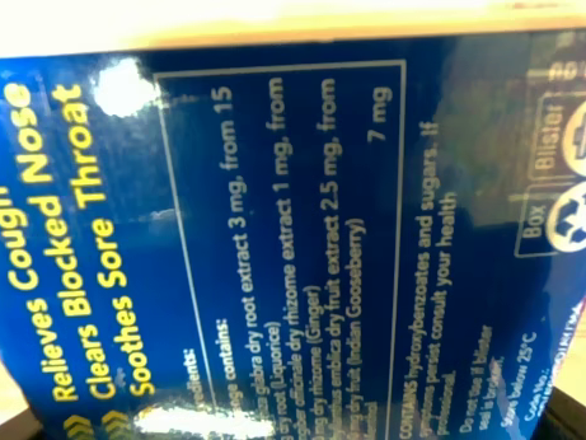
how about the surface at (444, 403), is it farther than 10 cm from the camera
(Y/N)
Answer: N
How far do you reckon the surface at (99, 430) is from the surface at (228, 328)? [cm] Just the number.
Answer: 2.7
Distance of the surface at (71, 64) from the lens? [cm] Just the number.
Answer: 4.2
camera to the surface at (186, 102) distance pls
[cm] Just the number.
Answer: 4.3
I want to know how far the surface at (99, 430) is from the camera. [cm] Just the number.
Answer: 6.1
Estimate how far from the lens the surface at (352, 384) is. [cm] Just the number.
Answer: 5.9
